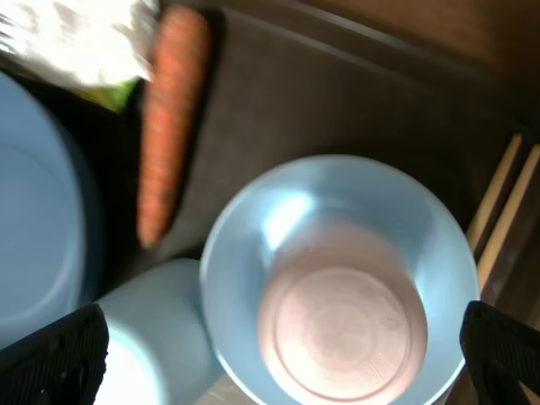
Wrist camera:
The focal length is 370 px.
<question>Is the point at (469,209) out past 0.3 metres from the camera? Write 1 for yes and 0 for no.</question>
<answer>0</answer>
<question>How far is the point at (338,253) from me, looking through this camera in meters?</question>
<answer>0.123 metres.</answer>
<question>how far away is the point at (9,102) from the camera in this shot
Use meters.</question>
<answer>0.217 metres.</answer>
